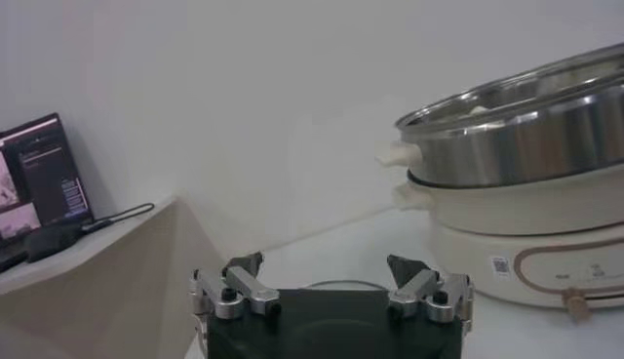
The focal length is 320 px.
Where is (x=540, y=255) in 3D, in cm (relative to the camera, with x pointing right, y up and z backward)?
(22.1, -7.2, -30.9)

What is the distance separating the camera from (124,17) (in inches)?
26.96

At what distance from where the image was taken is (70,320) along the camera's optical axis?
82.4cm

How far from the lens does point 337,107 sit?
0.71m

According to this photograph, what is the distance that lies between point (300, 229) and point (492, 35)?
0.60 metres

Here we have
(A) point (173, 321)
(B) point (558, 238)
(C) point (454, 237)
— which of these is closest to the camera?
(B) point (558, 238)

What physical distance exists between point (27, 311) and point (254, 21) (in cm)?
92.2

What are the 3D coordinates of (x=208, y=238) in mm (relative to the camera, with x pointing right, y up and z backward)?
(-257, -140, -781)

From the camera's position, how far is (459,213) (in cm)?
35.7

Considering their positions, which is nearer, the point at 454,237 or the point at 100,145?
the point at 454,237

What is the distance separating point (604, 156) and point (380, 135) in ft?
1.56

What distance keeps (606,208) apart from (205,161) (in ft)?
2.27

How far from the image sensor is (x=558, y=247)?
299 millimetres

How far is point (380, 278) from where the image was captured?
50.8cm

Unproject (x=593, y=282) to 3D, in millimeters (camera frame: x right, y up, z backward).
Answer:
(258, -94, -293)

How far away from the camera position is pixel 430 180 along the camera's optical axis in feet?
1.25

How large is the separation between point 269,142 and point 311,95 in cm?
14.2

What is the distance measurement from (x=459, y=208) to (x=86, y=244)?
0.56 meters

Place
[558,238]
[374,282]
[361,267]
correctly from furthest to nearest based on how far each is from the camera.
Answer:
1. [361,267]
2. [374,282]
3. [558,238]

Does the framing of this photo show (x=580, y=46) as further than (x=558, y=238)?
Yes

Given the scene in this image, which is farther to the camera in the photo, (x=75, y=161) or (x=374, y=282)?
(x=75, y=161)

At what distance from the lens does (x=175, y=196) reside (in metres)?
0.76

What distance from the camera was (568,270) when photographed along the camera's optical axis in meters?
0.30
